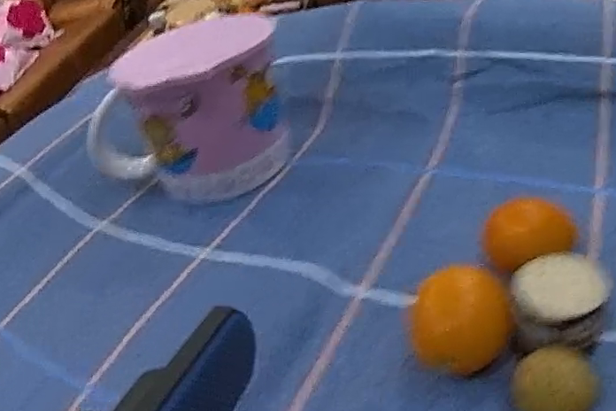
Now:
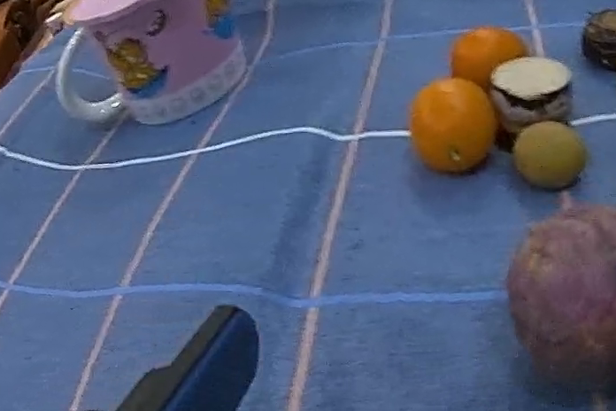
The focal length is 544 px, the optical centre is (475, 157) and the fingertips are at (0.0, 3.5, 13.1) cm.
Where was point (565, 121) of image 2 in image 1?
[587, 346]
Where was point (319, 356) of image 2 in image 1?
out of view
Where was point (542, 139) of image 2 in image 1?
[543, 378]
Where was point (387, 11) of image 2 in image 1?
[443, 135]
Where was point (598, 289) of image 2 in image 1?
out of view
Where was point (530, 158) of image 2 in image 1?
[525, 395]
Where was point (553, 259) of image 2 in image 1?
out of view
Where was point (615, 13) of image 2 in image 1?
out of view
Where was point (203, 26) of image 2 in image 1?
[239, 115]
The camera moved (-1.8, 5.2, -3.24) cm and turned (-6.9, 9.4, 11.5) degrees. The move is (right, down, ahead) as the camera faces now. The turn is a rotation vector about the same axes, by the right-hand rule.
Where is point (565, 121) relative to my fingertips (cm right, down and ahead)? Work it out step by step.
In image 1: (587, 346)
Lens distortion: large, but it mostly cancels out here
With the camera's turn undone = (587, 346) rotated by (6.9, -9.4, -11.5) degrees = (522, 256)
Shift in y = 256 - 121 = 135 px
Pixels from centre = 256 - 157 = 99 px
Depth = (focal length * move down - pixels from centre * move ahead) / shift = (544 * 5.2 - 99 * (-3.24)) / 135 = (2828.8 - (-320.76)) / 135 = 3149.56 / 135 = 23.3 cm
Right of the camera = (x - centre x) * depth / focal length = (565 - 475) * 23.3 / 544 = 3.9 cm
Down from the camera = (y - centre y) * depth / focal length = (121 - 157) * 23.3 / 544 = -1.5 cm
From the fingertips = (right, down, depth) - fingertips = (3.9, -1.5, 23.3) - (0.0, 3.5, 13.1) = (3.9, -5.0, 10.2) cm
If I closed now, would that point be between the fingertips? no
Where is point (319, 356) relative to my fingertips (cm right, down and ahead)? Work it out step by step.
In image 1: out of view, so can't triangulate
Estimated depth ~ 15.7 cm
Right of the camera ~ -4.9 cm
Down from the camera ~ 6.2 cm
From the fingertips = (right, down, depth) - fingertips = (-4.9, 6.2, 15.7) - (0.0, 3.5, 13.1) = (-4.9, 2.7, 2.6) cm
If I closed now, would that point be between the fingertips? no
